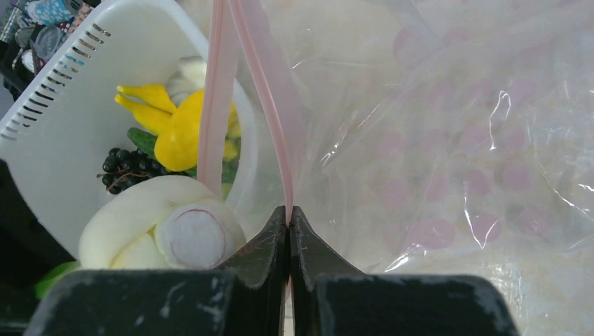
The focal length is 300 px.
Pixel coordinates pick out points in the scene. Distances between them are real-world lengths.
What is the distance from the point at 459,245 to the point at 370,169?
0.378 ft

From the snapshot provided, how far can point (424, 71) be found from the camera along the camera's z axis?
330 millimetres

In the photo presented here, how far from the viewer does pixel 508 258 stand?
279mm

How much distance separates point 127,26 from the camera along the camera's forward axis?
1.063ft

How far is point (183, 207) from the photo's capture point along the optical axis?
0.10 m

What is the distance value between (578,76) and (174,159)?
16.10 inches

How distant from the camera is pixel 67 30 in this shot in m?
0.47

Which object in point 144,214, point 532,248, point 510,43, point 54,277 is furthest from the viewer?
point 510,43

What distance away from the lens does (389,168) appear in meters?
0.33

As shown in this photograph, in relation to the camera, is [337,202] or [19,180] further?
[19,180]

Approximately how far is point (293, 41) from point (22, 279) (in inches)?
14.01

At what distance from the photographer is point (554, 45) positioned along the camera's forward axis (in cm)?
28.9

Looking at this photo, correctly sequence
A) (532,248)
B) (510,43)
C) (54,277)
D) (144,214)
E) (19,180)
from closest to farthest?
(144,214)
(54,277)
(532,248)
(510,43)
(19,180)

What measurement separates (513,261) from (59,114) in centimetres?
52.1

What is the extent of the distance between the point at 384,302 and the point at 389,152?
1.033 ft

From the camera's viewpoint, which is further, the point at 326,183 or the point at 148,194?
the point at 326,183

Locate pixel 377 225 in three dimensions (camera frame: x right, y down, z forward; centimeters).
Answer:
(8.6, 5.9, 32.5)

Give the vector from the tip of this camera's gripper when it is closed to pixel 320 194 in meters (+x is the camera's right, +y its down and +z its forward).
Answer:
(0.031, 0.008, 0.204)

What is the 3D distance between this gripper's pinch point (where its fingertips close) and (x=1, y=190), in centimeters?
14.5

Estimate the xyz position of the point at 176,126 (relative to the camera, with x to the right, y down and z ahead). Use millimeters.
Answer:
(-130, -47, 325)

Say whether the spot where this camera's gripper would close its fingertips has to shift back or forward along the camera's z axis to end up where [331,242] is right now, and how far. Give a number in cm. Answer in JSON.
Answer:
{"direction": "forward", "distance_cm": 19.2}

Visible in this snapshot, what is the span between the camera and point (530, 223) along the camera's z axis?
276 millimetres

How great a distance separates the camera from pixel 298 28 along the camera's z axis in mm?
395

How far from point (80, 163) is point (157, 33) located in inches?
8.93

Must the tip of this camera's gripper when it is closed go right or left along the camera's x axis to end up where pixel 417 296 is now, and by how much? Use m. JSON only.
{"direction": "right", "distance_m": 0.017}

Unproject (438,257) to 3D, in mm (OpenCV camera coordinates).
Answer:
(140, 87, 300)

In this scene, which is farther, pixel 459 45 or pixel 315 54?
pixel 315 54
